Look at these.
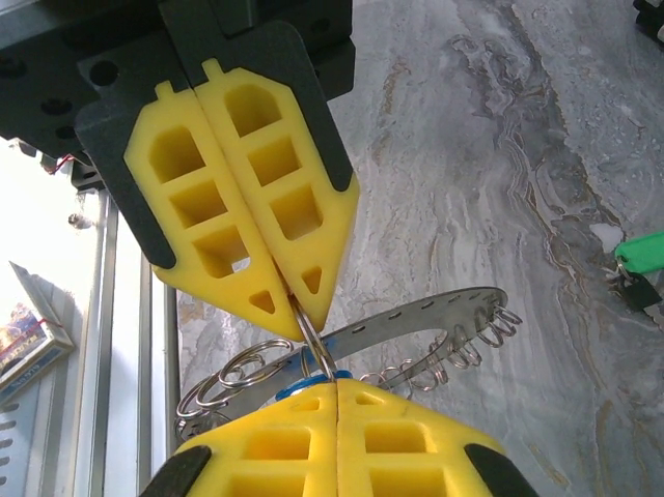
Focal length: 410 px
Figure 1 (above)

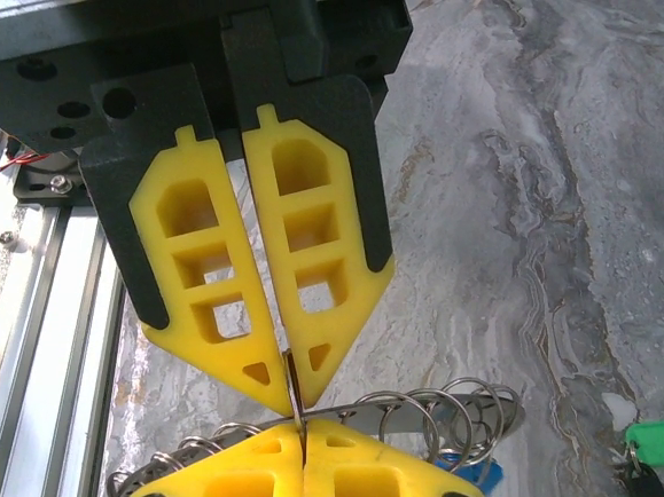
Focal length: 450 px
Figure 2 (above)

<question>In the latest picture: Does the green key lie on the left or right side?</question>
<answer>right</answer>
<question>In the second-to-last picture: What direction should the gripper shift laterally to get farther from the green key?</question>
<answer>left</answer>
